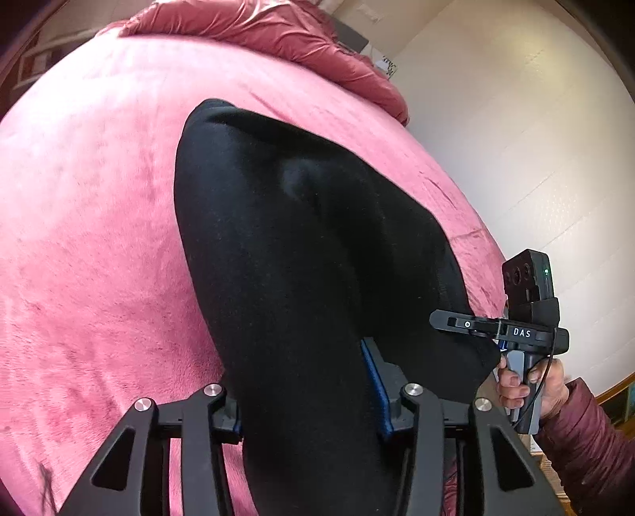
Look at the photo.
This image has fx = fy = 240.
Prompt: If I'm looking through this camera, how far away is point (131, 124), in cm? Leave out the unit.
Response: 17.1

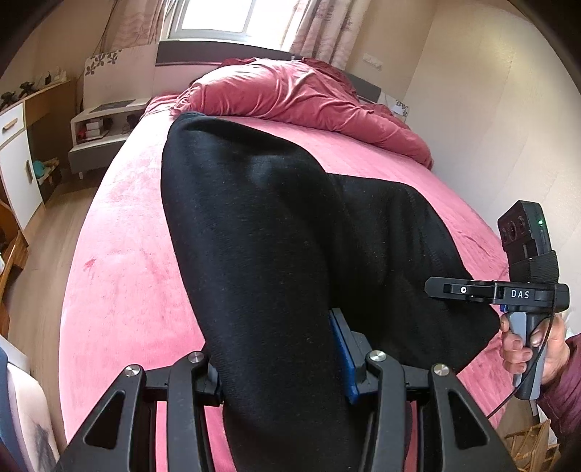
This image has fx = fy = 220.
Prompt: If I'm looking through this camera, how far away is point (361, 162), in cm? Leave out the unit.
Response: 72.4

